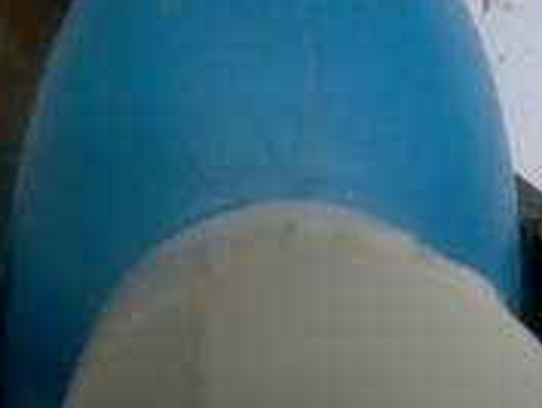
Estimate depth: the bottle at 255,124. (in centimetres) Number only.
7.2

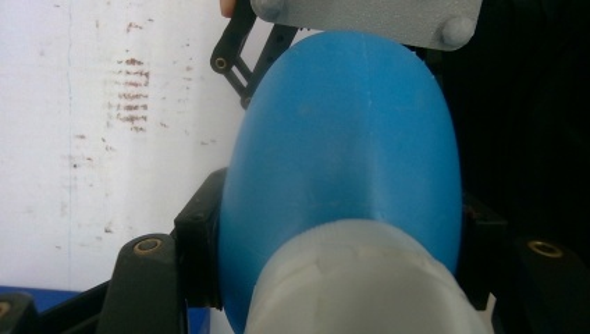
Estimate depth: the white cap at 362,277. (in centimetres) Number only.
5.3

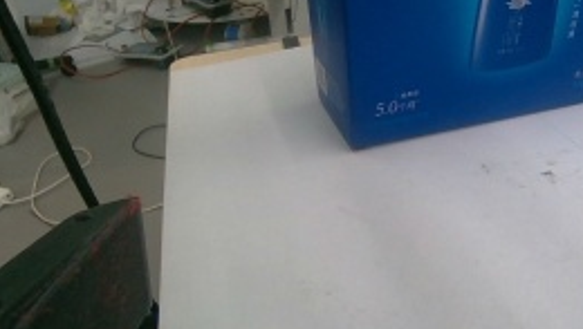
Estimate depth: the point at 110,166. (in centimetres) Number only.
181.3

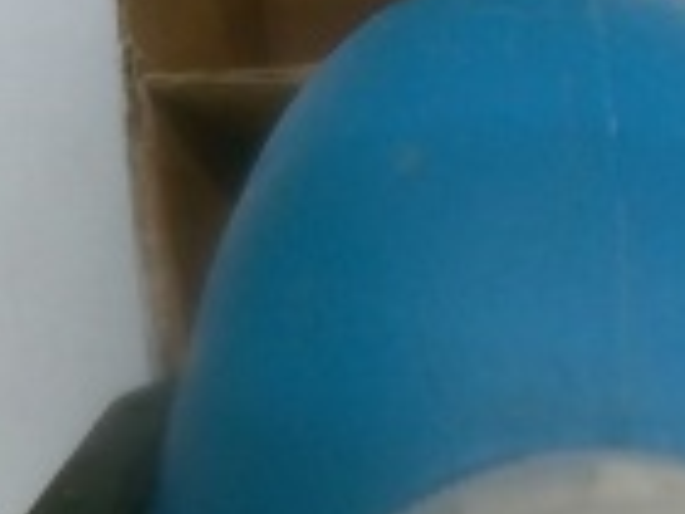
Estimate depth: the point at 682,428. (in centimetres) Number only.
6.9

